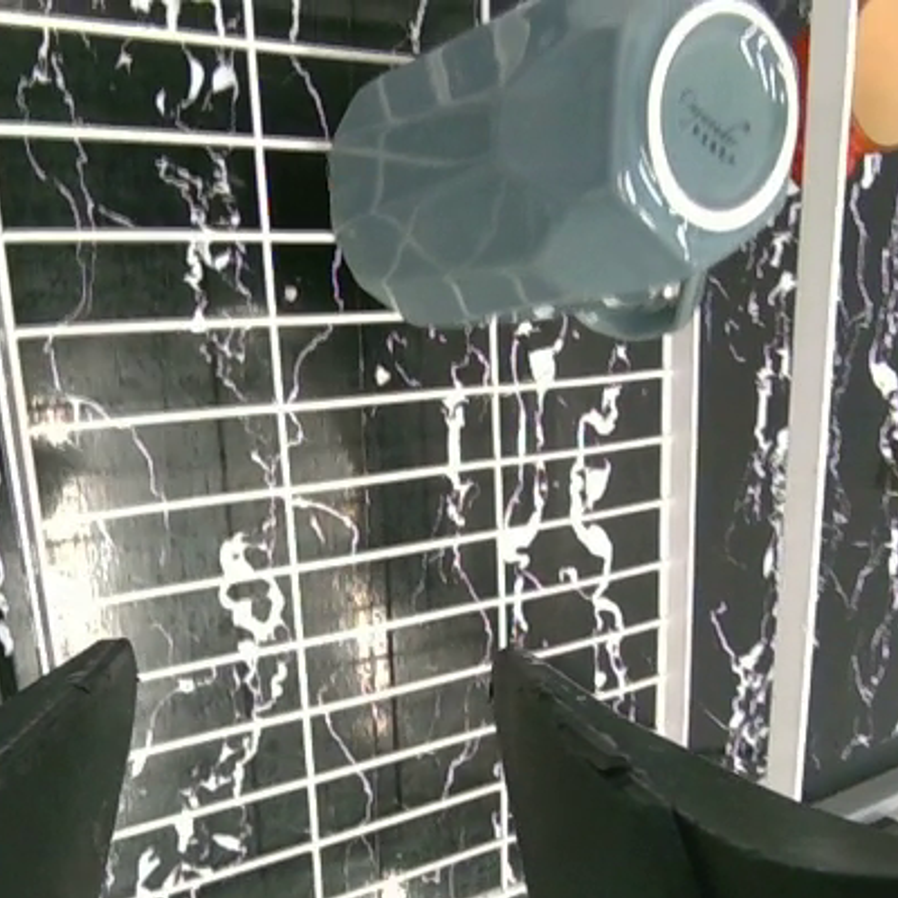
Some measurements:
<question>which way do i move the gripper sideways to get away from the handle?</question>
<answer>left</answer>
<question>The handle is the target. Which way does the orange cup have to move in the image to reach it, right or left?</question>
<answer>left</answer>
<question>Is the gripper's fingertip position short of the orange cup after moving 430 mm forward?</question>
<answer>No</answer>
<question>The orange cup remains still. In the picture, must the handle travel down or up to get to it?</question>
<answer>up</answer>
